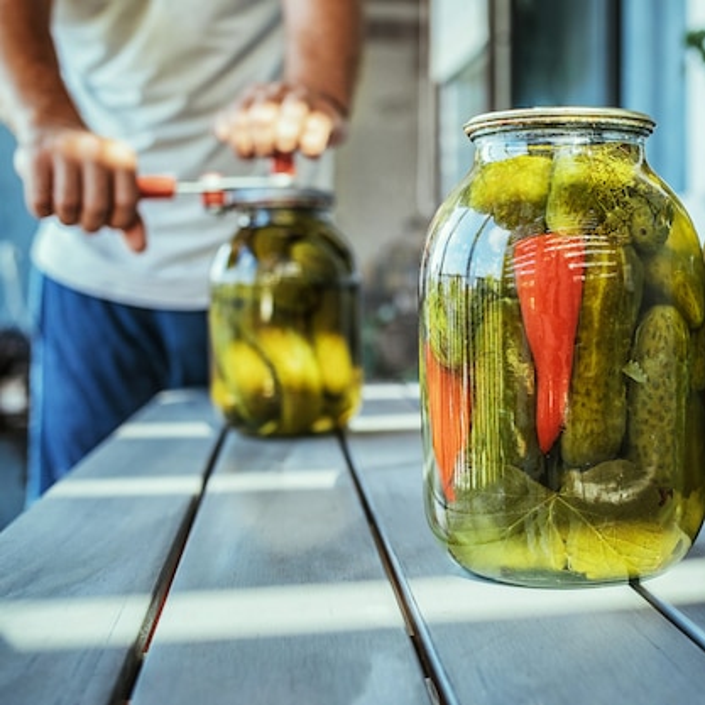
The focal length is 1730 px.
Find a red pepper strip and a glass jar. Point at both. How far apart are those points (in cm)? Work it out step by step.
Red pepper strip: at (550, 320), depth ≈ 82.5 cm
Glass jar: at (562, 355), depth ≈ 82.7 cm
Offset across the image ≈ 1.8 cm
Depth offset = 82.7 - 82.5 = 0.2 cm
Straight-line distance = √(offset across the image² + depth offset²) = √(1.8² + 0.2²) = 1.8 cm
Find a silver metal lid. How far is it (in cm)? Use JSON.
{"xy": [560, 120], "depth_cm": 85.0}
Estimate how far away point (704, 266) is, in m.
0.882
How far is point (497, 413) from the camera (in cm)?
83.8
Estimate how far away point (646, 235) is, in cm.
84.5
